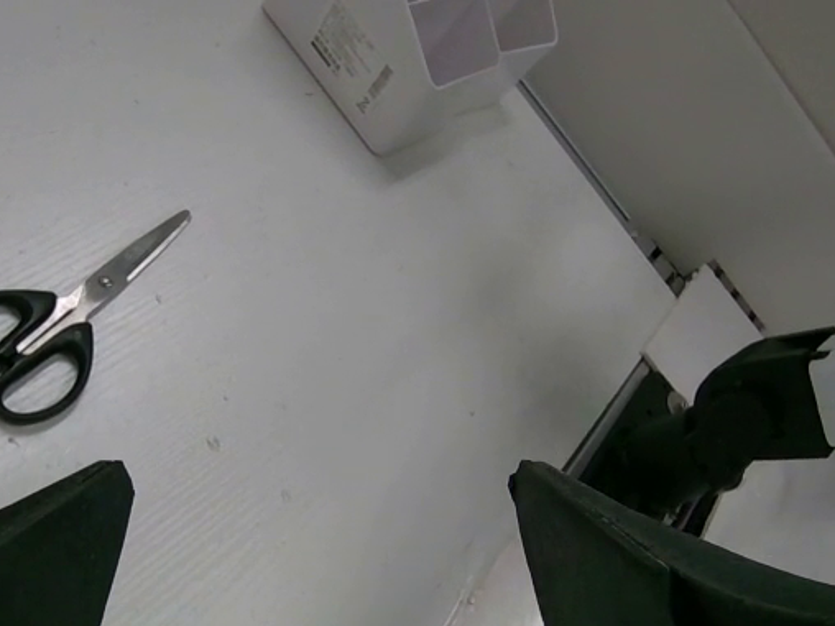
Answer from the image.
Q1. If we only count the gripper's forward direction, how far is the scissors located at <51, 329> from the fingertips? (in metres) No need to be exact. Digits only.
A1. 0.14

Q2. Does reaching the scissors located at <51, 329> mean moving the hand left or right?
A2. left

